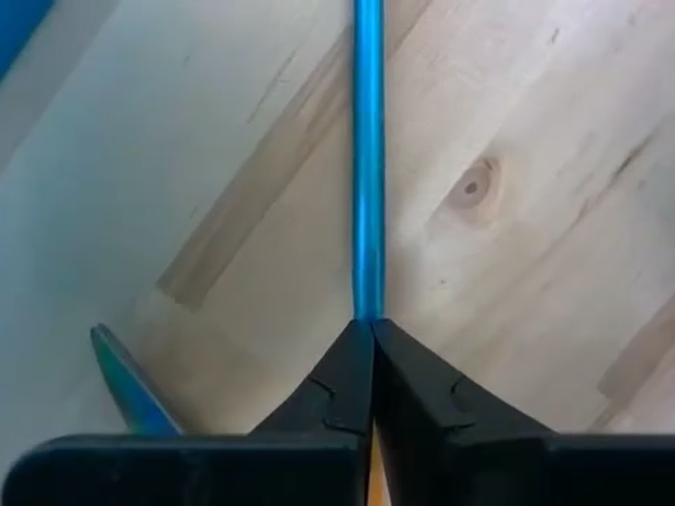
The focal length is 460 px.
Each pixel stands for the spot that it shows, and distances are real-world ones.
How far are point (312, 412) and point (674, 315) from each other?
107 millimetres

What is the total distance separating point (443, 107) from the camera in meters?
0.107

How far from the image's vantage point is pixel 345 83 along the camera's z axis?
0.104m

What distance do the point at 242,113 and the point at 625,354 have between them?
0.114 m

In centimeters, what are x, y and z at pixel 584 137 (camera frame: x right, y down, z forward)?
(5.9, -2.8, 11.0)

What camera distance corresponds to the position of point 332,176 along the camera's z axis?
107 mm

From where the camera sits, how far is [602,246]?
0.375 ft

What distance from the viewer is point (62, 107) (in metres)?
0.100

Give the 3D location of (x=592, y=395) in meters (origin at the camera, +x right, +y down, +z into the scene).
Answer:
(0.067, 0.038, 0.120)

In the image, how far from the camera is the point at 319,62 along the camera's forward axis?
10.3 cm

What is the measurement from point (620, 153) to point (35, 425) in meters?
0.158

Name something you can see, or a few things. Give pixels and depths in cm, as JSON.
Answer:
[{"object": "blue brush handle", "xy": [366, 155], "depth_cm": 10.3}]

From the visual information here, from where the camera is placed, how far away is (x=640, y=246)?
11.5 cm

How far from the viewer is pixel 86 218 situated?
0.104 m

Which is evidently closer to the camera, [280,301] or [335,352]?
[335,352]

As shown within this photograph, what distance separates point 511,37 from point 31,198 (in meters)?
0.116

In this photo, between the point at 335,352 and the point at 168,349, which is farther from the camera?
the point at 168,349
